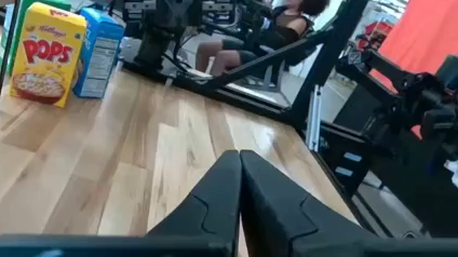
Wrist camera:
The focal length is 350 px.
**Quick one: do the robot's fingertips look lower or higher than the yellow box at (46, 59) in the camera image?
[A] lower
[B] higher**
[A]

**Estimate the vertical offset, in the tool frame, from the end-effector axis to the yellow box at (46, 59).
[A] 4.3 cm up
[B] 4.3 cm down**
[B]

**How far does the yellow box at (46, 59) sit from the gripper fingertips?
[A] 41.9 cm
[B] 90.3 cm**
[A]

